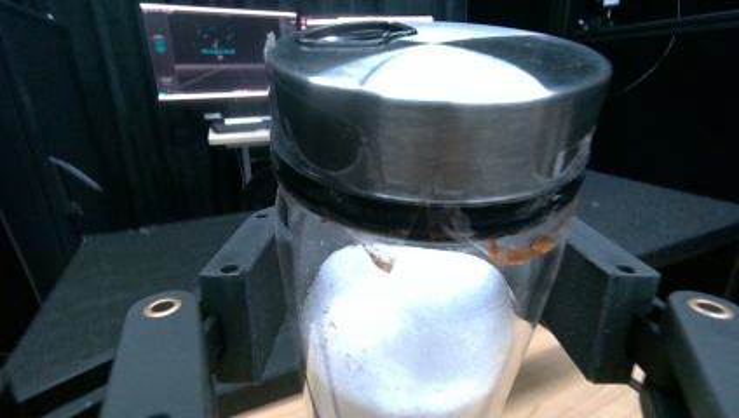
camera-to-pixel (616,296) distance (cm): 7.0
measured distance pixel (225,295) to pixel (616,296) (cm): 7.3
depth of pixel (225,295) (cm): 7.0
